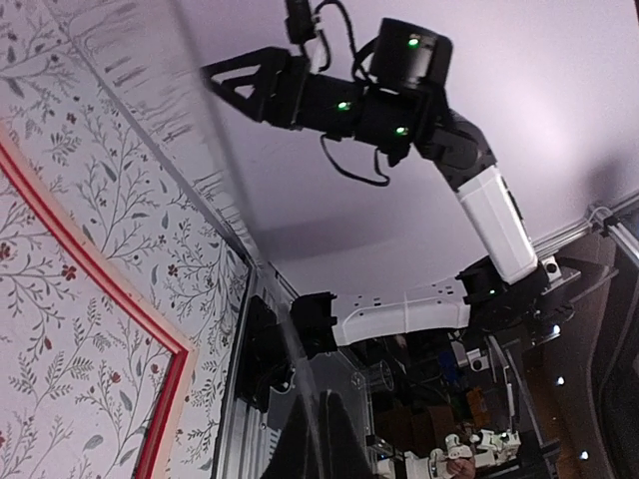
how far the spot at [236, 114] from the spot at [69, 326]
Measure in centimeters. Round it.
Straight line: 40 centimeters.
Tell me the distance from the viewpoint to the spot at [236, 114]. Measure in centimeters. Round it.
Its depth is about 52 centimeters.
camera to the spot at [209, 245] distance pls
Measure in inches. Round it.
21 inches, roughly.
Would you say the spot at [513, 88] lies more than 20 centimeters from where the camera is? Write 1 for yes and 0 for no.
1
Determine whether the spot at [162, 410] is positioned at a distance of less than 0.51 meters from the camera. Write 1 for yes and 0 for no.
1
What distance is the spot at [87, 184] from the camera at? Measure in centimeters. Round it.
It's 34 centimeters away.
